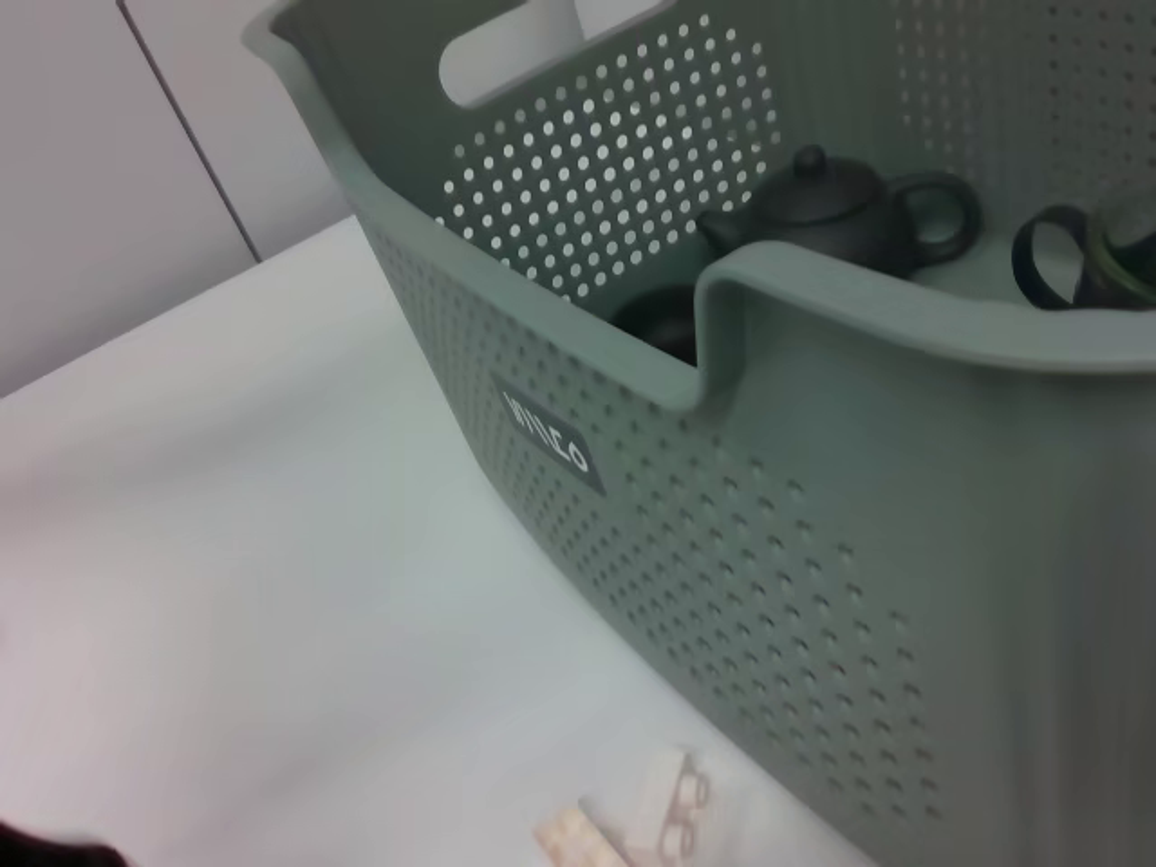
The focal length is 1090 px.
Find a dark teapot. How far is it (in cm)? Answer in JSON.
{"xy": [828, 206], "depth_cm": 45.3}
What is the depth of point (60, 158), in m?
0.663
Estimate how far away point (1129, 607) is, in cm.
15.0
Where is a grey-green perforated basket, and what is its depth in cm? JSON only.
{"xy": [864, 528], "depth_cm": 17.7}
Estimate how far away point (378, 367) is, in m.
0.558
